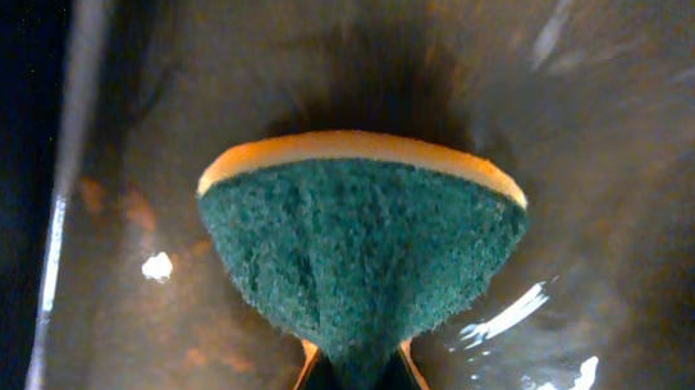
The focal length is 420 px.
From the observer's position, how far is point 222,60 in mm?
99

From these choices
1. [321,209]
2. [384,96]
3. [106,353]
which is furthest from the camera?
[106,353]

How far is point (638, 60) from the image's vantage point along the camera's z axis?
9.5 centimetres

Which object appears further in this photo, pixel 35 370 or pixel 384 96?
pixel 35 370

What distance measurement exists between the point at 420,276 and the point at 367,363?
0.063 ft

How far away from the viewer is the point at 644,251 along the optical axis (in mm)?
105

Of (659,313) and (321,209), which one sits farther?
(659,313)

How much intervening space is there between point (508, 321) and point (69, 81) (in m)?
0.129

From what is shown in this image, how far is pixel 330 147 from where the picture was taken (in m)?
0.082

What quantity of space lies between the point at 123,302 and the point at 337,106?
3.26 inches

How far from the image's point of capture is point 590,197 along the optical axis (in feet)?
0.339

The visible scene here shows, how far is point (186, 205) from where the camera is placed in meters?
0.110

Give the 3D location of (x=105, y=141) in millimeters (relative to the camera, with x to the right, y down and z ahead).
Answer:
(-61, -13, 107)

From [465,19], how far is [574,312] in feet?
0.270

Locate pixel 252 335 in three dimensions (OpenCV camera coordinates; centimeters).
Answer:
(-2.7, 4.1, 12.0)

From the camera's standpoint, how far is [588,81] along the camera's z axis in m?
0.097

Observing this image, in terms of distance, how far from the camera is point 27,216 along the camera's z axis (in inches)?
4.50

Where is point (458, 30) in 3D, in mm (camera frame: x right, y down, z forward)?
(25, -38, 94)

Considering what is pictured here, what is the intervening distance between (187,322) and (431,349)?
7.1 centimetres

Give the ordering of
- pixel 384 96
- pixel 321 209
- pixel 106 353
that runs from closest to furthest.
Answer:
pixel 321 209 < pixel 384 96 < pixel 106 353

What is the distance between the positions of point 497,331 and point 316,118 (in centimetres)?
7.7

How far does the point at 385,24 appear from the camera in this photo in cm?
9.5

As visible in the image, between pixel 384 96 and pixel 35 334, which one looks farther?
pixel 35 334
